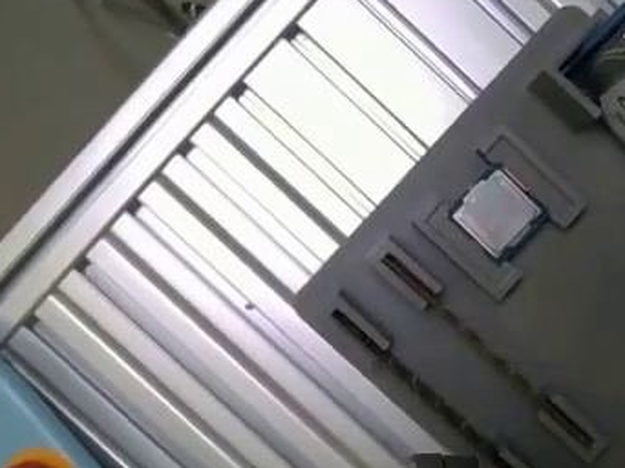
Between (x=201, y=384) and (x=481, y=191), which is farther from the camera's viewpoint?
(x=201, y=384)

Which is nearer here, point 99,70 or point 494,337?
point 494,337

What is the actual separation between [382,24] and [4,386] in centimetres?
25.3

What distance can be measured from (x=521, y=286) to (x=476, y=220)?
4.2 centimetres

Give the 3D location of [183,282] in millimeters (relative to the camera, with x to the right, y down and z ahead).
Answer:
(-65, 25, 377)

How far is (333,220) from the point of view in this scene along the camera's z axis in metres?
0.368

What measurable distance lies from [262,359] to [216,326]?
0.029m

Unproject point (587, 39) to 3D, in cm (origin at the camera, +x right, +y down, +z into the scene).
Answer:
(11.8, -8.4, 30.4)

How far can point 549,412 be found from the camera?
1.103 ft

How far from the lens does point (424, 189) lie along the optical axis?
35.4 centimetres

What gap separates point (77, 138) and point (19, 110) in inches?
4.05

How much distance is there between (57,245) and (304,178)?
0.427 feet

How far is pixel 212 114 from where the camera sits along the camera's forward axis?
377 mm

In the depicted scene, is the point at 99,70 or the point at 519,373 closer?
the point at 519,373

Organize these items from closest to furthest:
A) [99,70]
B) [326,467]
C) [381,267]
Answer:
1. [381,267]
2. [326,467]
3. [99,70]

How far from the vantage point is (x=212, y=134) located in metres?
0.376

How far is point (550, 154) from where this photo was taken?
13.71 inches

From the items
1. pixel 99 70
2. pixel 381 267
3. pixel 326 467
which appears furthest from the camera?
pixel 99 70

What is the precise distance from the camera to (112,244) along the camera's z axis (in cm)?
38.1

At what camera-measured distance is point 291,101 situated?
37.2 centimetres

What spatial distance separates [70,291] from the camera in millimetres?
382

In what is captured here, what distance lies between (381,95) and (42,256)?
0.190 m

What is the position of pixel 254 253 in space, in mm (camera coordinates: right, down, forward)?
(-28, 10, 373)
